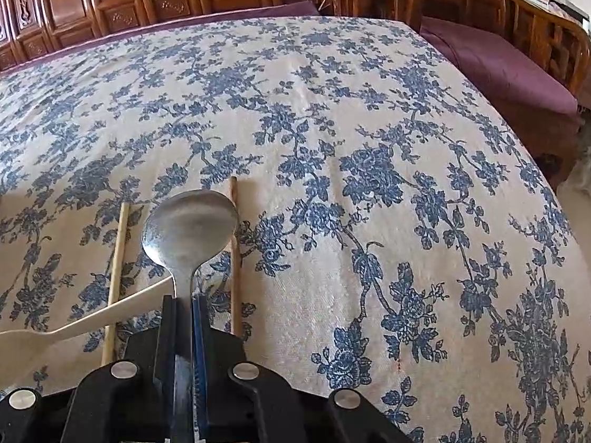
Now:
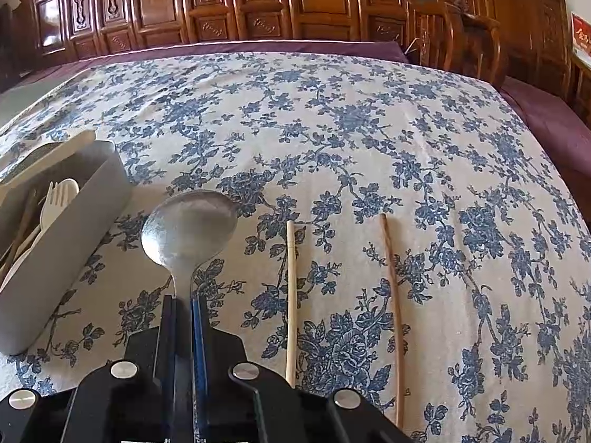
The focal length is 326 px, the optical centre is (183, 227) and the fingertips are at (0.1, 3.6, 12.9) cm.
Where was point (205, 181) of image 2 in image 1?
[59, 177]
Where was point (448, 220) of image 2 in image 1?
[322, 170]
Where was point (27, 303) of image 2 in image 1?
out of view
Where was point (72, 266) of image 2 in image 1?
out of view
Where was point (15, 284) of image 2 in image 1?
out of view
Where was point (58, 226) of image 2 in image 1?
out of view
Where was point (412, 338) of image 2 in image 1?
[258, 319]
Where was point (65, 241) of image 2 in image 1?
out of view
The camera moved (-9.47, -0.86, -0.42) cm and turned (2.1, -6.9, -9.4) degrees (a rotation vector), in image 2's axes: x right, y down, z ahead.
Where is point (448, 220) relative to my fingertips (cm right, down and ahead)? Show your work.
In image 1: (322, 170)
Lens distortion: too large to triangulate
Depth ≈ 20.9 cm
Right of the camera ≈ 22.5 cm
Down from the camera ≈ -0.6 cm
Offset = (right, down, depth) - fingertips = (22.5, -0.6, 20.9) - (0.1, 3.6, 12.9) = (22.4, -4.2, 8.0) cm
Between the fingers? no
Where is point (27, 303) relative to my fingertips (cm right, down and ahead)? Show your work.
In image 1: out of view, so can't triangulate
Depth ≈ 20.7 cm
Right of the camera ≈ -11.1 cm
Down from the camera ≈ 5.4 cm
Offset = (right, down, depth) - fingertips = (-11.1, 5.4, 20.7) - (0.1, 3.6, 12.9) = (-11.2, 1.8, 7.8) cm
Between the fingers? no
